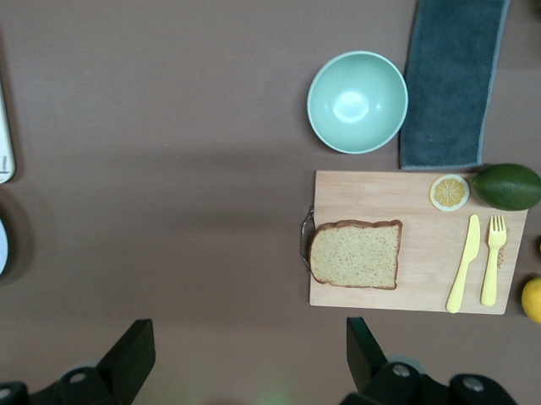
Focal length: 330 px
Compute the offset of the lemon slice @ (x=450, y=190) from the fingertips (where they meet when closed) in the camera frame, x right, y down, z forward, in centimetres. (28.3, -8.1, 33.5)
